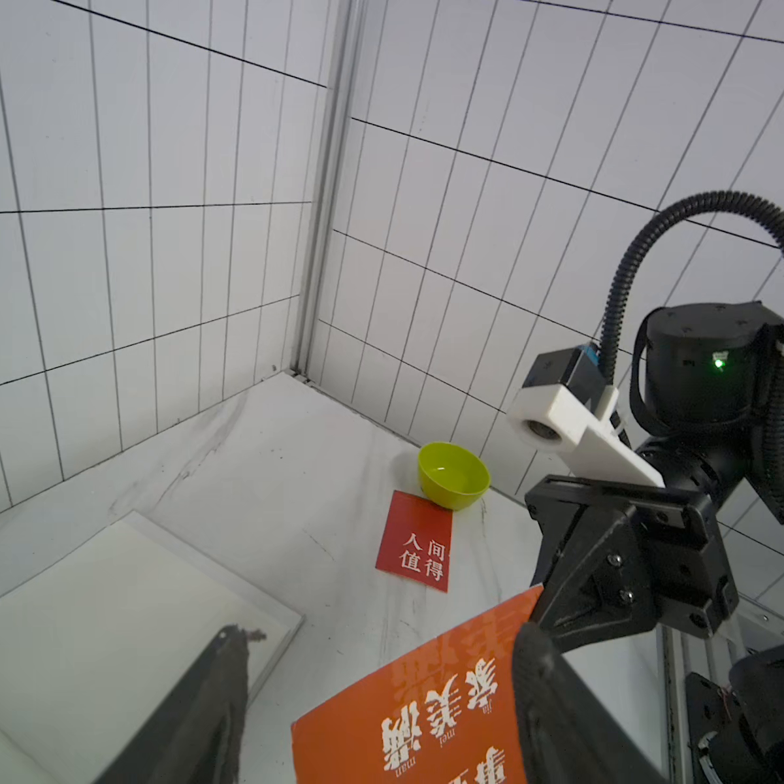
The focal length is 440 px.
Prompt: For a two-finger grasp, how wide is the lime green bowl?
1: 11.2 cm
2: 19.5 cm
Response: 1

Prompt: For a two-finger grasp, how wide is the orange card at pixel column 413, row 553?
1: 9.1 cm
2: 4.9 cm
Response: 1

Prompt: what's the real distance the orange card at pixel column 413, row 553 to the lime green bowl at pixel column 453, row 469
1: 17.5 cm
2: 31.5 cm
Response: 1

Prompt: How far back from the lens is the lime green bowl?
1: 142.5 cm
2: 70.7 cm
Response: 2

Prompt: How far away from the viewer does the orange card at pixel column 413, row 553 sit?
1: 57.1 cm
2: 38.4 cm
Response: 1

